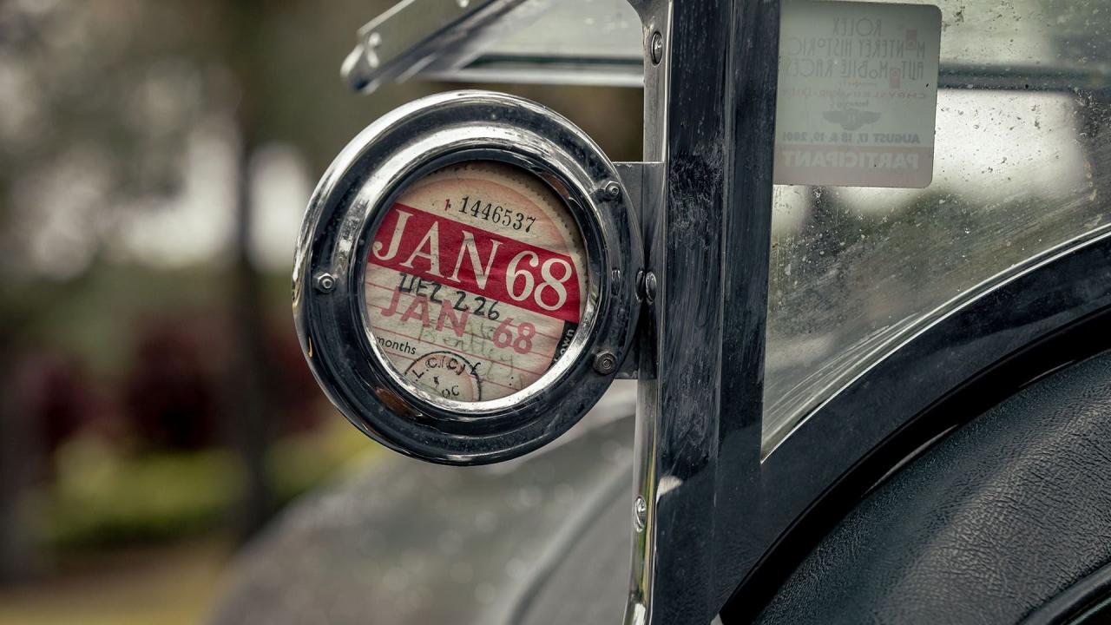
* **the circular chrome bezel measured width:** 10 cm.
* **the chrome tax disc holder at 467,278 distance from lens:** 43 cm.
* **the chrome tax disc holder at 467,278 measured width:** 10 cm.
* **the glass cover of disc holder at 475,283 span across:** 7 cm.
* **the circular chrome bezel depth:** 42 cm.
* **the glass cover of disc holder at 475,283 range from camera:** 44 cm.
